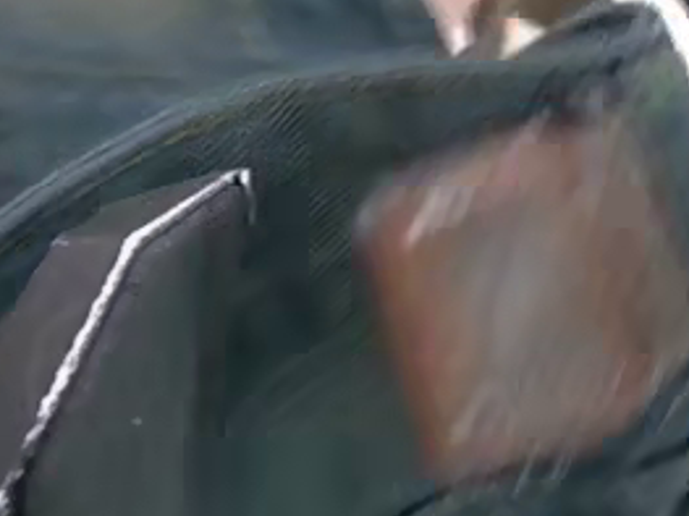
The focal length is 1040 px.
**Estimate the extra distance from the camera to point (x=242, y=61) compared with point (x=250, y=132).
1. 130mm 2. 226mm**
1

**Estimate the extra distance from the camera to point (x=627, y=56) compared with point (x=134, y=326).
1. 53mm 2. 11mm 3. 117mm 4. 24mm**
1

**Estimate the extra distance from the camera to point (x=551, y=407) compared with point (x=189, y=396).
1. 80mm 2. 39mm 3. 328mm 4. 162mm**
2

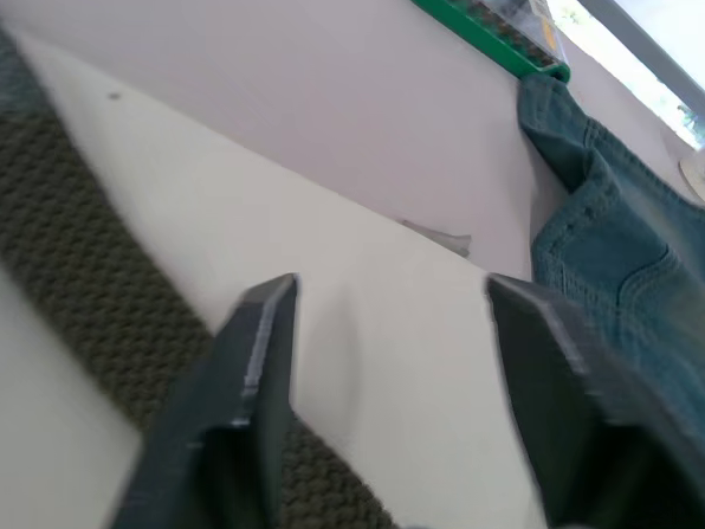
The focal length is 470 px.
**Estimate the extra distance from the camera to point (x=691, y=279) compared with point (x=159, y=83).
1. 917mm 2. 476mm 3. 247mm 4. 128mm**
4

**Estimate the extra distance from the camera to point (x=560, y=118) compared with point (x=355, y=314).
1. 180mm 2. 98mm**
1

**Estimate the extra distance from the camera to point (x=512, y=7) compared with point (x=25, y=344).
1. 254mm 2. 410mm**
1

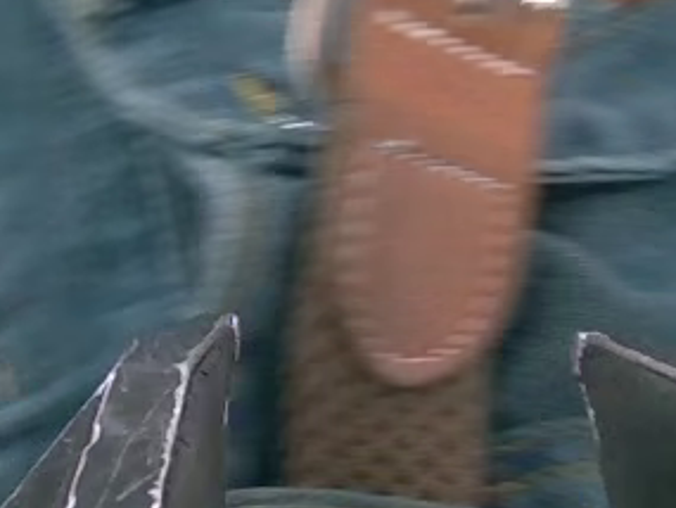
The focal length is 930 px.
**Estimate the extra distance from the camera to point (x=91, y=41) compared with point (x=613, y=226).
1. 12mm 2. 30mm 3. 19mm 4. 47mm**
2

